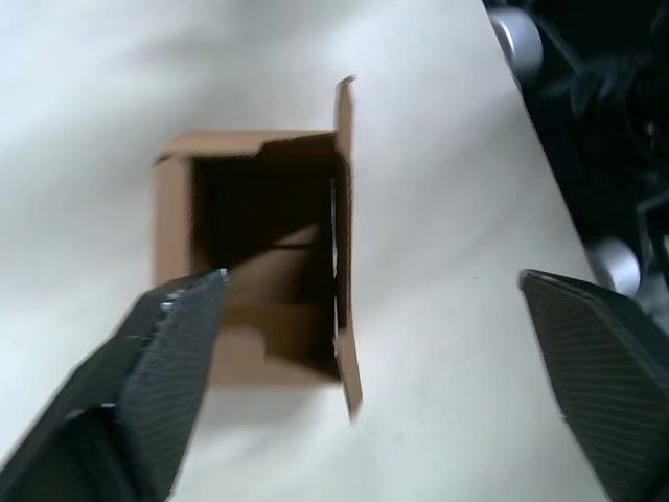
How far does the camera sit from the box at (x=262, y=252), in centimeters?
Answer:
About 20.6 cm.
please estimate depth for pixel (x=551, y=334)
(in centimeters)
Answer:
About 8.7 cm.
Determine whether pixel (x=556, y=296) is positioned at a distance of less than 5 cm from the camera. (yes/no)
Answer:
No.
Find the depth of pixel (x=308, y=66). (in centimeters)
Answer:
About 23.7 cm.
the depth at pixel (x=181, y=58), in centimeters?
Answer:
About 22.4 cm.
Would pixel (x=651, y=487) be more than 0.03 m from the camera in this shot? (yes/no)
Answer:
Yes.
